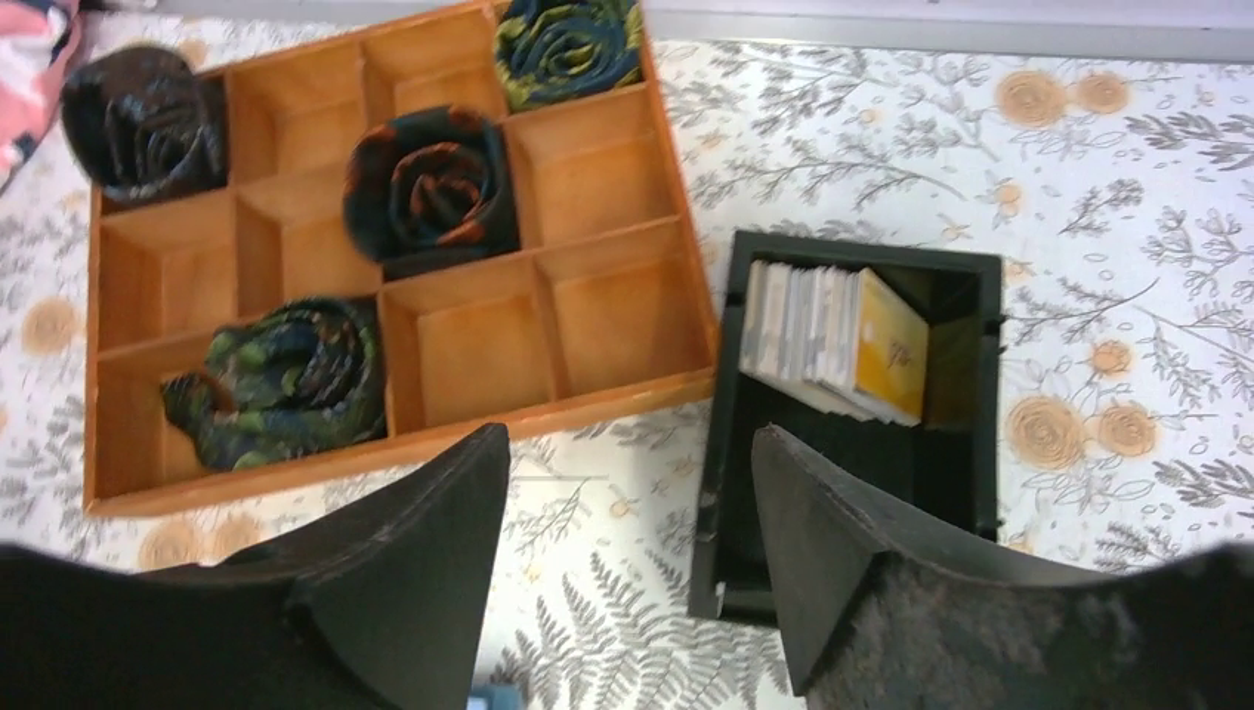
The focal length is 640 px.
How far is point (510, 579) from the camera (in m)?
0.35
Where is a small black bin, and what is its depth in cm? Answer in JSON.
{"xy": [929, 462], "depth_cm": 31.2}
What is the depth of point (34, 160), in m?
0.45
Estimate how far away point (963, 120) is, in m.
0.38
